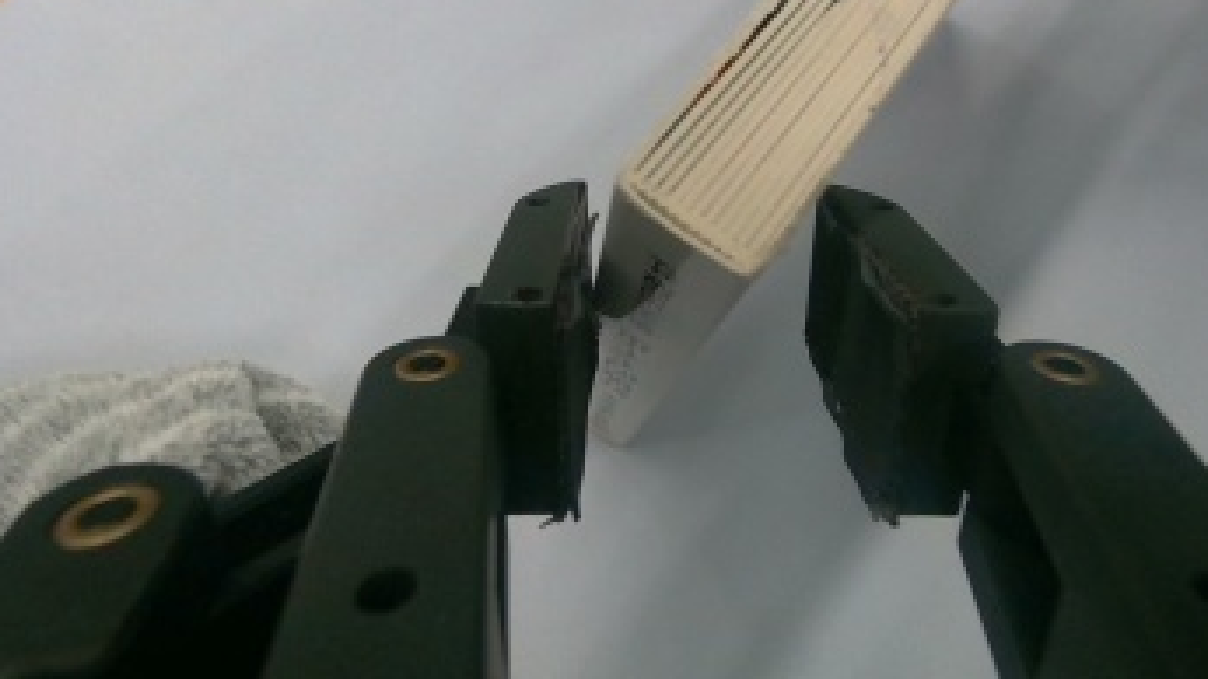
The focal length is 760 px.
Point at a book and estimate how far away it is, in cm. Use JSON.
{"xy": [824, 68], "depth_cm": 10.0}
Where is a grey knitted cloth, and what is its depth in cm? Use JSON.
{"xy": [71, 442], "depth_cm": 13.9}
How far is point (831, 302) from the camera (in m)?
0.101
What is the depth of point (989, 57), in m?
0.238
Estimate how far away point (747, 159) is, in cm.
9.3
